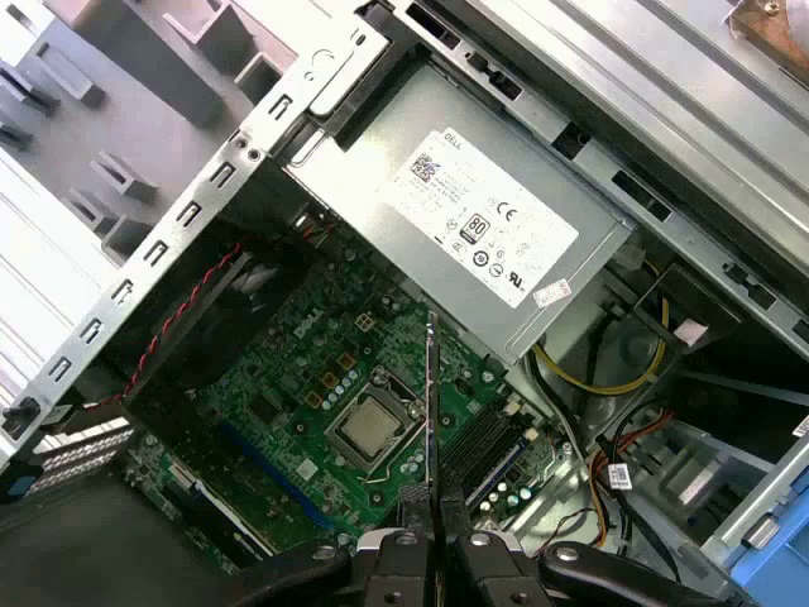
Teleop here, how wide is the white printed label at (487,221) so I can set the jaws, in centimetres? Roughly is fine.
4 centimetres.
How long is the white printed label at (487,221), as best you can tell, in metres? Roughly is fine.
0.08 metres.
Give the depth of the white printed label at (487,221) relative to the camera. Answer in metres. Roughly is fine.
0.22 metres.
